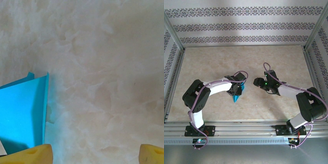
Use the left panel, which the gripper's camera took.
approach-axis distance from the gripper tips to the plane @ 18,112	0.096 meters
